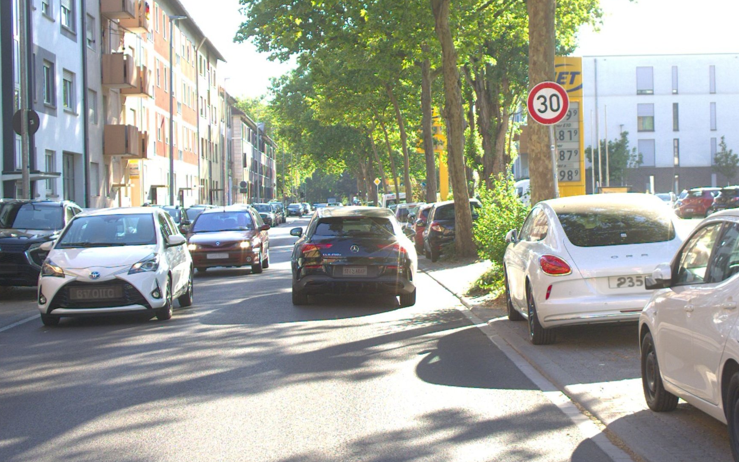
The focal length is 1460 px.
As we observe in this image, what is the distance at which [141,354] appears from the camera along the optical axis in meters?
15.5

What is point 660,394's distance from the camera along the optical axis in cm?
1053

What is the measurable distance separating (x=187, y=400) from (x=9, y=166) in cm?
2863

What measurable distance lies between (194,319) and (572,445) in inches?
423

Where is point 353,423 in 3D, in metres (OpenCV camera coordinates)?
(-0.12, 1.38, 10.54)

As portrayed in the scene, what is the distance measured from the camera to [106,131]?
53822 millimetres

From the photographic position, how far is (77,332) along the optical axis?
18.8 metres

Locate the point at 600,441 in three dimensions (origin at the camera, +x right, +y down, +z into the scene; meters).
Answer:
(1.57, 1.42, 9.92)

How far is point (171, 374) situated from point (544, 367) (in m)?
3.53

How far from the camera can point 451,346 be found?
1593 centimetres

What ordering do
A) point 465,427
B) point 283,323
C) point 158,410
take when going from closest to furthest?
point 465,427
point 158,410
point 283,323

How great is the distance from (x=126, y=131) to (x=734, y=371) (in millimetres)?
49336

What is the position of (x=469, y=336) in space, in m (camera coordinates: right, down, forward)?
(1.16, 1.22, 17.04)

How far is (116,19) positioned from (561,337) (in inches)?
1746

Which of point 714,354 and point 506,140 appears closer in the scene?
point 714,354

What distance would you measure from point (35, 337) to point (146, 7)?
40.7 metres

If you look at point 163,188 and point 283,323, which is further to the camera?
point 163,188

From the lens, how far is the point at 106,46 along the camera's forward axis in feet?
181

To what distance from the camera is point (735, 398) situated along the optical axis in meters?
8.35

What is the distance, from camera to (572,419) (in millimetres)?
10795

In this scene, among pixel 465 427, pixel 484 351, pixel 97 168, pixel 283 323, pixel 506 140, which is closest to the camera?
pixel 465 427

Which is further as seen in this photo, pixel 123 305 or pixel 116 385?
pixel 123 305

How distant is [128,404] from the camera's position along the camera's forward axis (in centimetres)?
1171
